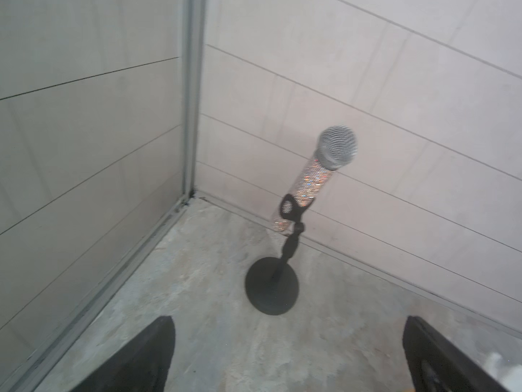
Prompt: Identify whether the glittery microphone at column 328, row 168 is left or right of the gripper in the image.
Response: Right.

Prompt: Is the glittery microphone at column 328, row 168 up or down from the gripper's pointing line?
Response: Shift down.

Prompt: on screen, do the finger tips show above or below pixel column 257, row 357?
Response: The finger tips appear above pixel column 257, row 357 in the photo.

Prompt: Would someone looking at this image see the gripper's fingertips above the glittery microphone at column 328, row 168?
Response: No.

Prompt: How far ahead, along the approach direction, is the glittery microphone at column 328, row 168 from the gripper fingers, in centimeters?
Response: 24.3 cm along the approach axis.

